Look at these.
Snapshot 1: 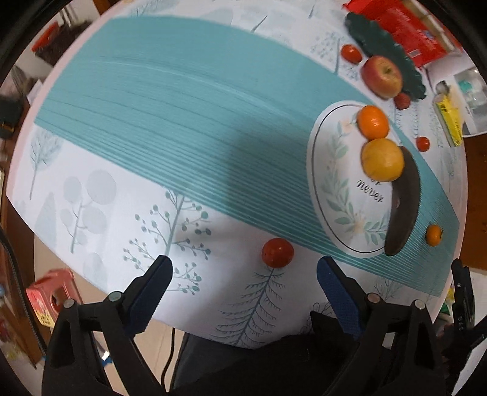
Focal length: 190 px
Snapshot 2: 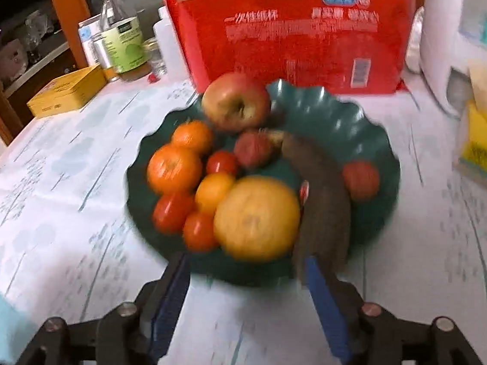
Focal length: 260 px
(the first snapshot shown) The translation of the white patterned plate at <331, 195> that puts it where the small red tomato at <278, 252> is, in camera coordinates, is 6.5 cm left, 5.3 cm down and 2.7 cm back.
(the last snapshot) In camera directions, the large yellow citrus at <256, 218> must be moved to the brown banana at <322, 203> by 4.3 cm right, 0.8 cm up and 0.9 cm forward.
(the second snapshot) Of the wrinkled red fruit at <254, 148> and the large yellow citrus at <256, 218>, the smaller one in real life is the wrinkled red fruit.
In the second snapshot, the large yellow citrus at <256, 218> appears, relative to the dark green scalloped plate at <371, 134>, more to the left.
